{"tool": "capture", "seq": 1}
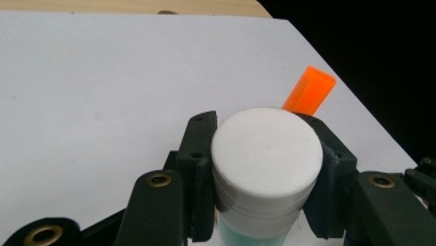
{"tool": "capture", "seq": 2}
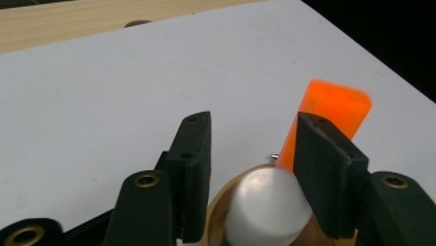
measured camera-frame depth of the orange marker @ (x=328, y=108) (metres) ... 0.10
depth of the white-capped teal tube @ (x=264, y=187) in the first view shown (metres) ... 0.08
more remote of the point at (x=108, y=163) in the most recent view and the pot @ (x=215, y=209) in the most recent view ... point at (x=108, y=163) in the most recent view
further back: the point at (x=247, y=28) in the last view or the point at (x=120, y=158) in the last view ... point at (x=247, y=28) in the last view
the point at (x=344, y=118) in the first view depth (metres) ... 0.43
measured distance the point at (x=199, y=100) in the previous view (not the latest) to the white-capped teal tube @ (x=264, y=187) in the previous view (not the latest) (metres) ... 0.26
